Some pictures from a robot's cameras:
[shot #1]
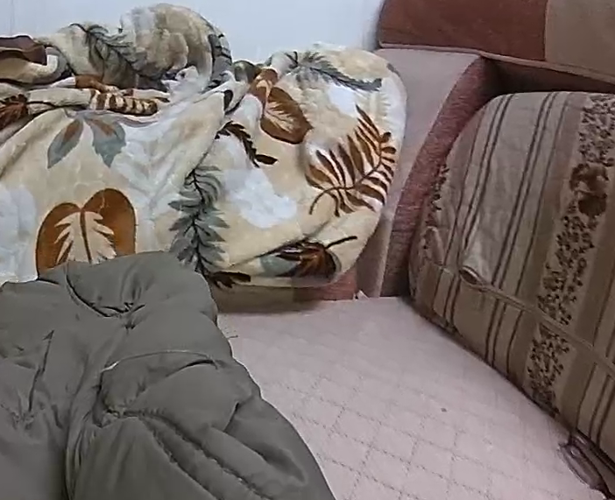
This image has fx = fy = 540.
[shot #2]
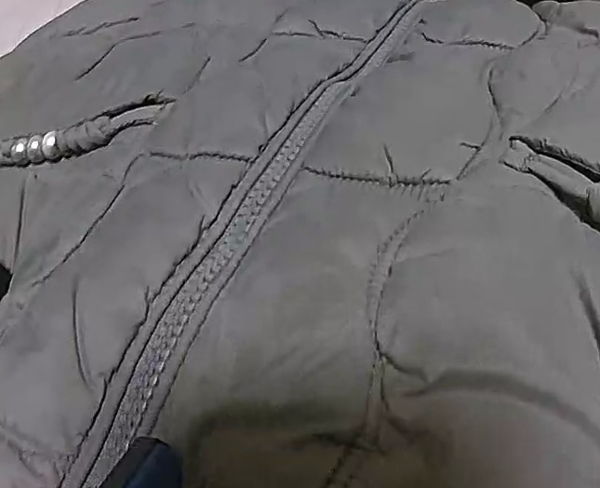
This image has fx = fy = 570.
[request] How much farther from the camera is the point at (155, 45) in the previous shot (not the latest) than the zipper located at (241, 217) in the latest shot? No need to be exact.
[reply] 54 cm
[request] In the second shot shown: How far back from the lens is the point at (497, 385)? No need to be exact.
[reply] 10 cm
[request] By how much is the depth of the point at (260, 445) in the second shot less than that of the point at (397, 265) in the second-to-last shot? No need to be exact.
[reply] 63 cm
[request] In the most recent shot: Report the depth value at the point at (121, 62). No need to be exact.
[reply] 26 cm
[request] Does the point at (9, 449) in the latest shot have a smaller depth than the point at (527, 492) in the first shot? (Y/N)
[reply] Y
